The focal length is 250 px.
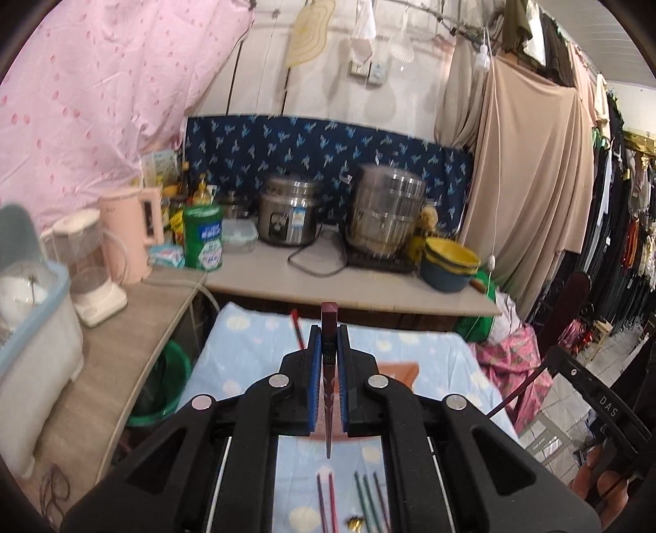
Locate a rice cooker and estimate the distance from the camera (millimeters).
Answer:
[289, 217], 897 millimeters

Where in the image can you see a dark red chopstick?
(329, 328)

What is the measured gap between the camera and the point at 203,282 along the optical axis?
2.105 feet

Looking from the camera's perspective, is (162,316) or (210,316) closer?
(162,316)

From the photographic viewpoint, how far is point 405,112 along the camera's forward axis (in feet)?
3.574

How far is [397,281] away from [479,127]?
0.906 m

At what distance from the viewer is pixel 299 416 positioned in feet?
0.211

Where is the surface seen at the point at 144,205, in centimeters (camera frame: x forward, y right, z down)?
(50.5, -47.2, -15.6)

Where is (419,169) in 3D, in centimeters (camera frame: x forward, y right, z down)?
(112.2, 44.7, -47.3)

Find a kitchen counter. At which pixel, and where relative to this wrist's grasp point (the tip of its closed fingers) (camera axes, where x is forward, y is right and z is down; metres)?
[369,291], offset (0.663, 0.129, 0.045)

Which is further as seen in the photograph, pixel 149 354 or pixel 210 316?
pixel 210 316

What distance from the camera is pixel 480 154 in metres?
0.968

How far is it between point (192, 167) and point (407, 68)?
1219 mm

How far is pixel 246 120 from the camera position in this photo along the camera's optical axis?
96.6 centimetres

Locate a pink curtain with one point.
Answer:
[94, 102]

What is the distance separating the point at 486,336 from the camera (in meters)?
0.916

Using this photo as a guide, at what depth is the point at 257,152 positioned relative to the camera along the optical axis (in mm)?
1050

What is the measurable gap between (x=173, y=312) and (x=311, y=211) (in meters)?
0.621

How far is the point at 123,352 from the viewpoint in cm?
34.6

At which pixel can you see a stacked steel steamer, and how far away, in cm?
(385, 213), 83.2 cm

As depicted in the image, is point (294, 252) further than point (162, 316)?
Yes

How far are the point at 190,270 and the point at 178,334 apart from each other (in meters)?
0.227
